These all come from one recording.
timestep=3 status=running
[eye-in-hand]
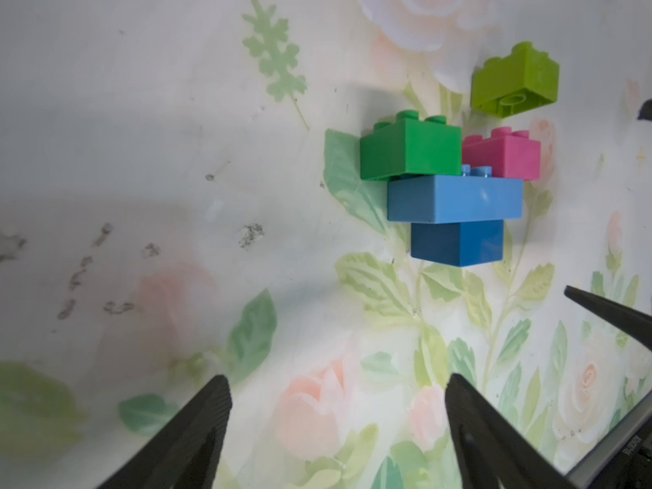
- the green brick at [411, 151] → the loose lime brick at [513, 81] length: 8.8 cm
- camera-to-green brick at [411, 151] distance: 10.7 cm
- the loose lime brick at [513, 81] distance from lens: 13.9 cm
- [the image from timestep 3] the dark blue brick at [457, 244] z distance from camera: 12.8 cm
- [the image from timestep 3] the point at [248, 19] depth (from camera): 10.6 cm
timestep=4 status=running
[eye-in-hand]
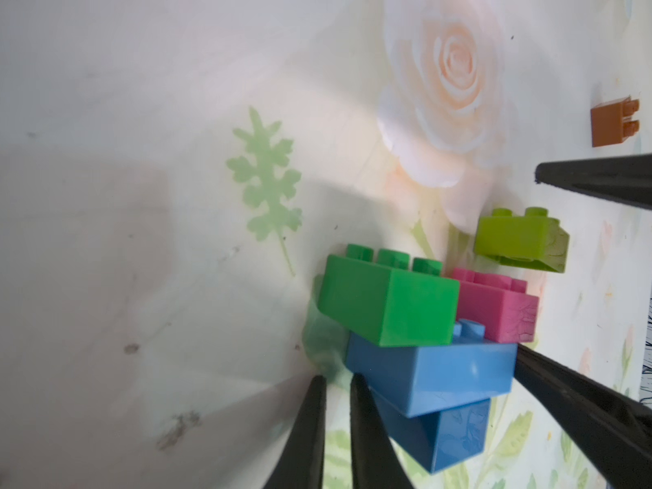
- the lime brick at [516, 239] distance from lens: 12.8 cm
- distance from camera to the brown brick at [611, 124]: 22.1 cm
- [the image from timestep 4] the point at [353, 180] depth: 10.1 cm
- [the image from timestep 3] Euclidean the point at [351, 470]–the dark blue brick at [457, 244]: 12.2 cm
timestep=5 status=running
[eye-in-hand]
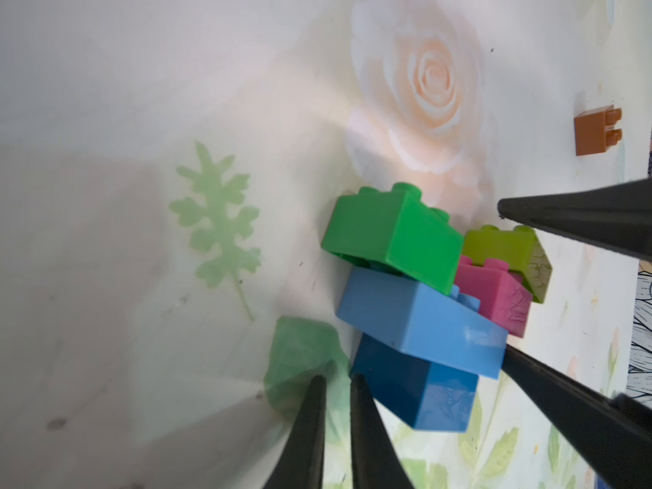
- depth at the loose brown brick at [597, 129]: 21.9 cm
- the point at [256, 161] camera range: 8.3 cm
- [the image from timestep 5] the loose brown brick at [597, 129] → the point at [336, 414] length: 29.6 cm
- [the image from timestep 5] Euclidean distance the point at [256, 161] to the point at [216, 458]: 8.3 cm
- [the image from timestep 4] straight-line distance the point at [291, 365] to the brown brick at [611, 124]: 32.0 cm
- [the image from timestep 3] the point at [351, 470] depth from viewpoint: 14.6 cm
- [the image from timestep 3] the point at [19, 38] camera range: 8.2 cm
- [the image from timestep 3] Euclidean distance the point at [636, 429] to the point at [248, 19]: 53.9 cm
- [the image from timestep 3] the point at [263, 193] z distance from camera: 11.4 cm
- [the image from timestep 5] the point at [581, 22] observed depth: 22.6 cm
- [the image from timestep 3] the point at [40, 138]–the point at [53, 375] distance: 6.9 cm
